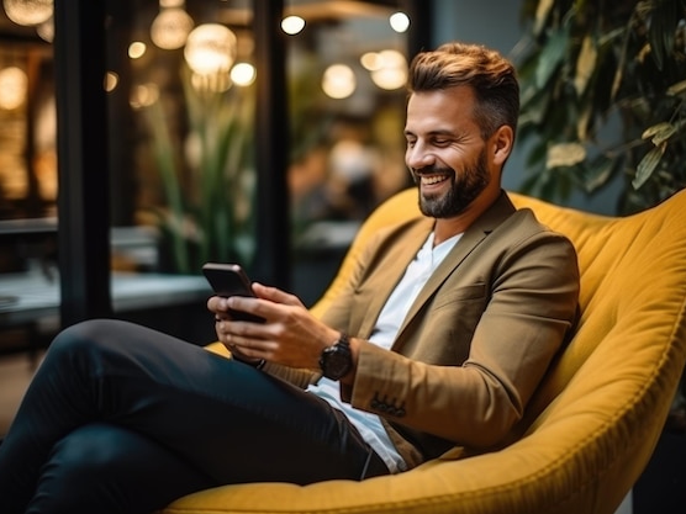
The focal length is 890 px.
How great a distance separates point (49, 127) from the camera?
261 centimetres

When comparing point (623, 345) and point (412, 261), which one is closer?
point (623, 345)

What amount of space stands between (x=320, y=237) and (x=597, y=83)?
81.9 inches

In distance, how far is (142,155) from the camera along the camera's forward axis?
4.03 meters

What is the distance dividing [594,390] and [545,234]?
1.12 ft

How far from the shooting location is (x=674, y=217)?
1.79 m

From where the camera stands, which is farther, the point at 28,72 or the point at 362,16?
the point at 362,16

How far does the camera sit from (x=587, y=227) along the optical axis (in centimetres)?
206

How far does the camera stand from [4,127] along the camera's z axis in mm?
2717

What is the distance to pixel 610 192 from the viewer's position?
10.5 ft

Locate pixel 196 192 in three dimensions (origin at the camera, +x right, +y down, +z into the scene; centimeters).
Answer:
(-64, -28, 390)

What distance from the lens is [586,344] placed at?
1.73 metres

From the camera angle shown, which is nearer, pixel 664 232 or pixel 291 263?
pixel 664 232

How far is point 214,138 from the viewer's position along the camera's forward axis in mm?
3768

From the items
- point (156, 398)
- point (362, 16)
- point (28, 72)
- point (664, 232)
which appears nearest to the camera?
point (156, 398)

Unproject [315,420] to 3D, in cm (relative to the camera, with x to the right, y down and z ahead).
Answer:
(-5, 29, 158)

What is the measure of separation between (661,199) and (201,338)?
1.77 m

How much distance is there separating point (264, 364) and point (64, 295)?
1024 mm

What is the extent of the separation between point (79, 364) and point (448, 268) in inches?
30.0

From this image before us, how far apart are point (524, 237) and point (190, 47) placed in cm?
254

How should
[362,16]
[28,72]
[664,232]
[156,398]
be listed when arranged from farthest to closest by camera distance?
[362,16], [28,72], [664,232], [156,398]

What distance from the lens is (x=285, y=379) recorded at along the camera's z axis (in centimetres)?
198

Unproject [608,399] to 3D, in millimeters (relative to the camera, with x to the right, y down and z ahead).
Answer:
(448, 241, 1495)
